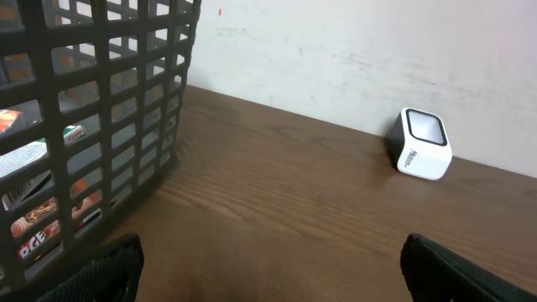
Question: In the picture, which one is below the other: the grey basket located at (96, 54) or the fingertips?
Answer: The fingertips.

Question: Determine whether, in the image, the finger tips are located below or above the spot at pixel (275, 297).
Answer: Above.

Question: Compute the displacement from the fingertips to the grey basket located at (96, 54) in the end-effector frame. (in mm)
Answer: Left 99 millimetres, up 54 millimetres and forward 92 millimetres.

